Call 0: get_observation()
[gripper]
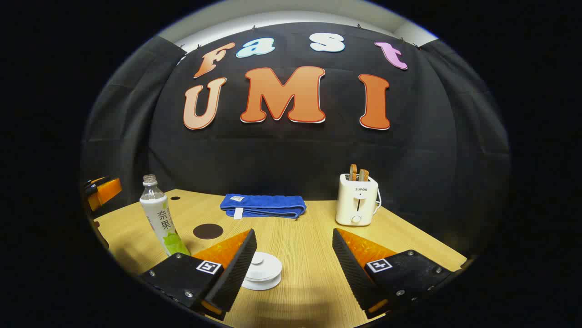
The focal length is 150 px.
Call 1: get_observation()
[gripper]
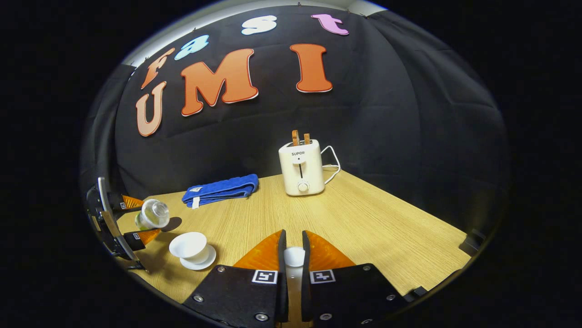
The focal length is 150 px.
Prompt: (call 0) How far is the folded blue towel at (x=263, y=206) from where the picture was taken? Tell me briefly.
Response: That's 519 millimeters.

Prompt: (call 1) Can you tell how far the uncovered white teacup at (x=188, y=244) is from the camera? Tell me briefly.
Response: Roughly 160 millimeters.

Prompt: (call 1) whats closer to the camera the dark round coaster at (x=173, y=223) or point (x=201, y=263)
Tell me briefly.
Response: Should be point (x=201, y=263).

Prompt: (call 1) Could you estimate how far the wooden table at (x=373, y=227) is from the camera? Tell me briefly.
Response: Estimated at 222 millimeters.

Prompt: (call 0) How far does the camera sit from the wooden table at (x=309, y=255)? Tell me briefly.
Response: Approximately 275 millimeters.

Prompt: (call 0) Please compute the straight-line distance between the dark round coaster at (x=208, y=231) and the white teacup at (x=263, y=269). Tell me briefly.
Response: I get 275 millimeters.

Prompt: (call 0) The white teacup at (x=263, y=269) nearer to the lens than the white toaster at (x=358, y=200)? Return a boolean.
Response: true

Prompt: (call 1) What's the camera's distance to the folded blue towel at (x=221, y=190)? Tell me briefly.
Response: Estimated at 498 millimeters.

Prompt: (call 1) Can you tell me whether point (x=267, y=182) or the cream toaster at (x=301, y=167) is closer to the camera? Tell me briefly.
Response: The cream toaster at (x=301, y=167).

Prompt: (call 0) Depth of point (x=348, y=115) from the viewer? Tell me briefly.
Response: It's about 560 millimeters away.

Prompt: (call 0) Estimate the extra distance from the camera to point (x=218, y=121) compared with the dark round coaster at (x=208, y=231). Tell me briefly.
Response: The gap is 267 millimeters.

